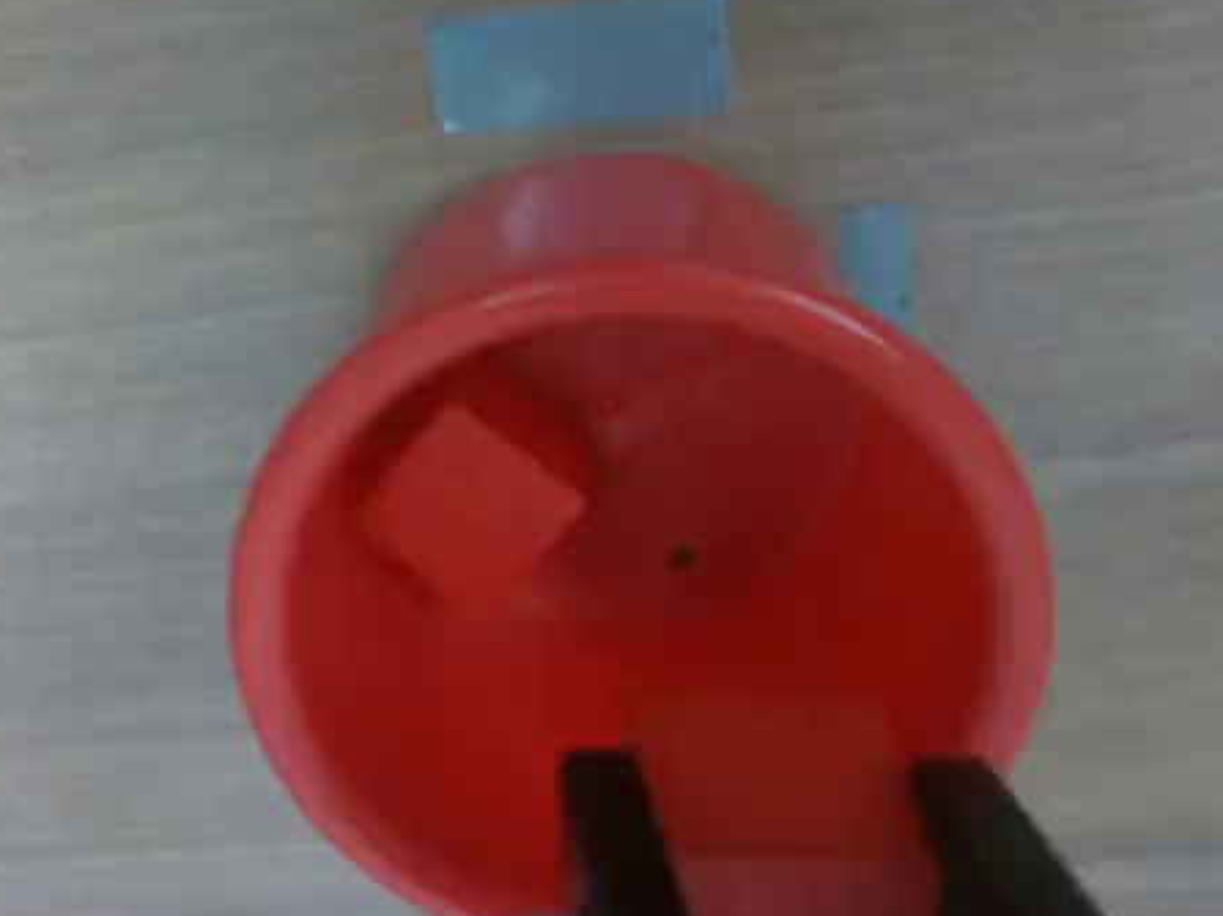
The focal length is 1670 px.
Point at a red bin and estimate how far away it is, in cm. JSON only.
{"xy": [634, 349], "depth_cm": 25.8}
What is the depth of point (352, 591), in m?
0.237
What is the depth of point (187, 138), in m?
0.255
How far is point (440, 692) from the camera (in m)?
0.244
